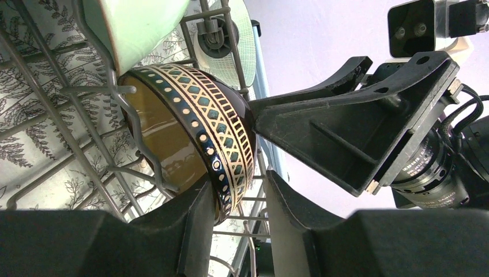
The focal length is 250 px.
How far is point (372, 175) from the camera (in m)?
0.150
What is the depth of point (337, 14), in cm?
54.2
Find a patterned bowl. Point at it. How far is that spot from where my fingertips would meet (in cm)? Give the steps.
Where the fingertips would meet: pixel (242, 172), depth ~ 14.9 cm
Patterned bowl: pixel (194, 112), depth ~ 12.0 cm
Ahead = object depth - fingertip depth = 12.0 - 14.9 = -2.9 cm
Right of the fingertips ~ -2.2 cm
Down from the fingertips ~ -3.2 cm
Distance = sqrt(ahead**2 + right**2 + down**2) = sqrt((-2.9)**2 + (-2.2)**2 + (-3.2)**2) = 4.8 cm
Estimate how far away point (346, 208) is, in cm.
76.9
